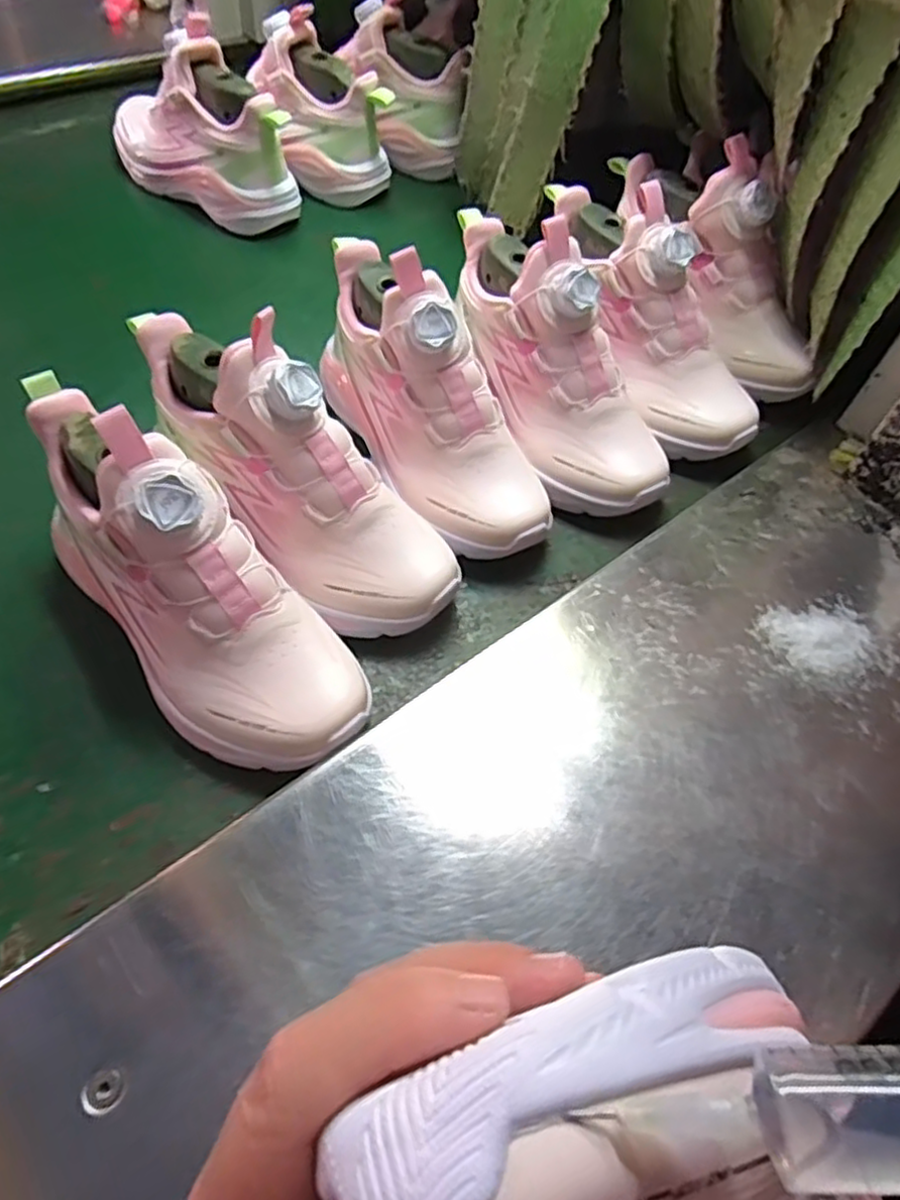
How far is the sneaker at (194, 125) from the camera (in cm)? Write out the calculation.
Edge pixels: (165, 56), (299, 217)
Real size across the view ≈ 18.8 cm
Size in pixels = √((299 - 165)² + (217 - 56)²) = 209 px
Focal length ≈ 700 px
Distance from the camera = focal length · real size / size in pixels = 700 · 18.8 / 209 = 63.0 cm
